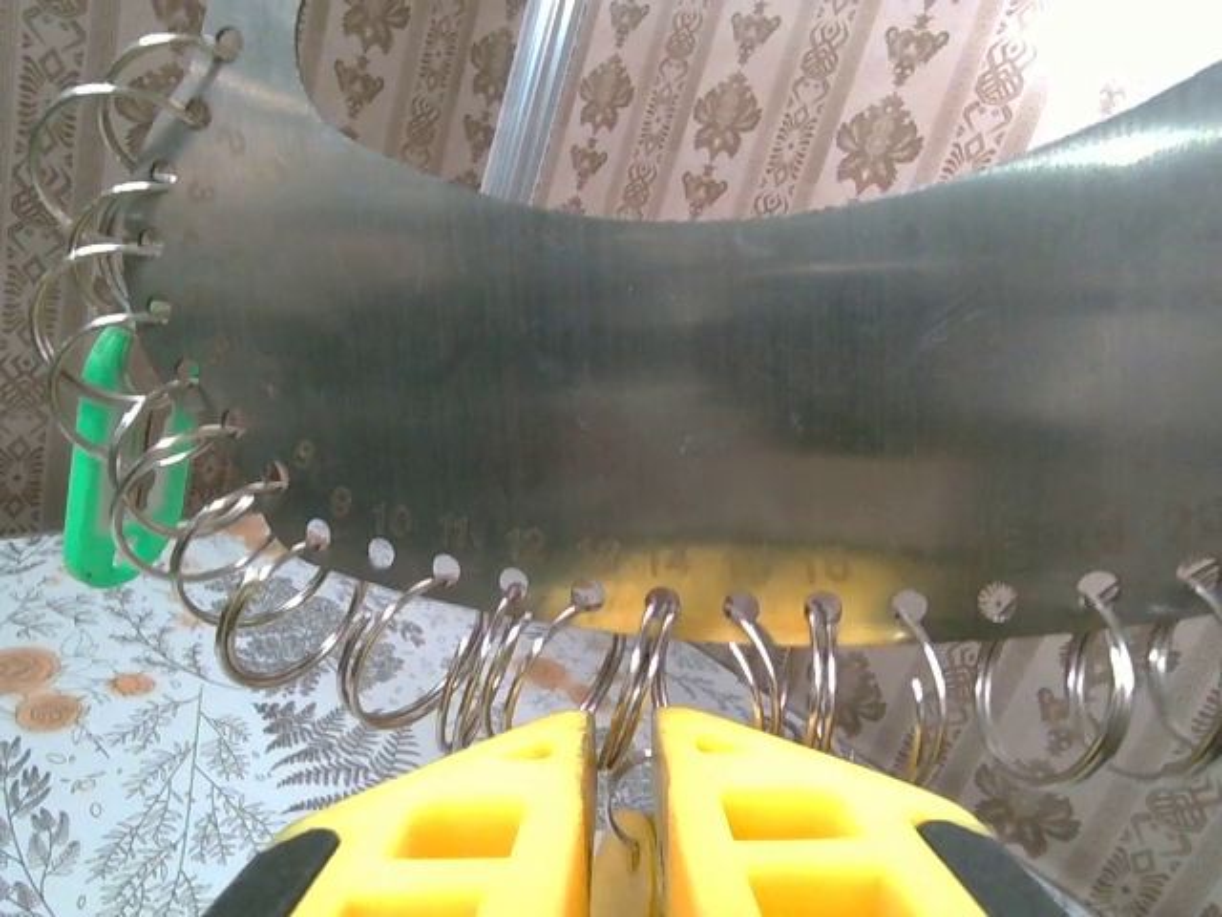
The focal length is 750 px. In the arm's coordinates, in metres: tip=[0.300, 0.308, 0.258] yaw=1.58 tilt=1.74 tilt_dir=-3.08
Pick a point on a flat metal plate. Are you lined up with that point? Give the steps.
Flat metal plate: at (726, 363)
Spot straight below the gripper: (626, 742)
Gap right in the image: about -0.002 m
Gap up in the image: about 0.004 m
Image right, in the arm's axes = (cos(yaw), sin(yaw)) = (cos(1.58), sin(1.58)) = (-0.009, 1.000)
Image up, in the arm's axes = (-sin(yaw), cos(yaw)) = (-1.000, -0.009)
Move = gap right * image right + gap up * image up = -0.002 * (-0.009, 1.000) + 0.004 * (-1.000, -0.009) = (-0.004, -0.002) m
Target = tip + move = (0.300, 0.308) + (-0.004, -0.002) = (0.296, 0.306) m
Length of the move = sqrt((-0.004)^2 + (-0.002)^2) = 0.004 m
Lined up (within 0.02 m)? 0.004 < 0.02, so yes
